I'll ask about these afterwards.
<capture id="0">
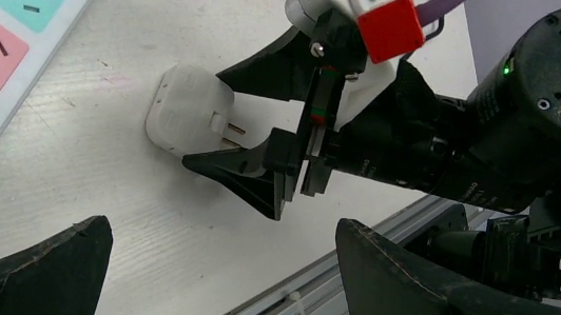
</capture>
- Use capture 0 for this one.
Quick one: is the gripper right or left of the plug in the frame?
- right
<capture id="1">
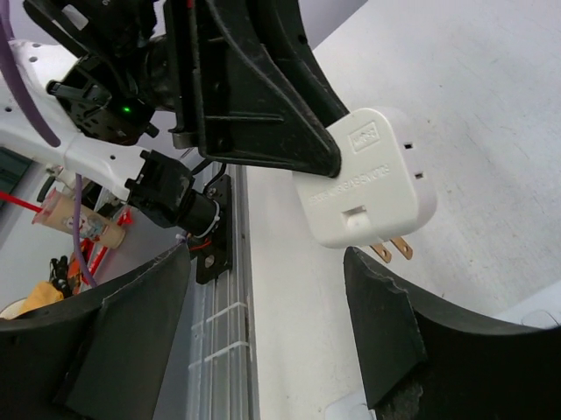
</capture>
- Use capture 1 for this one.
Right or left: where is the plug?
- right
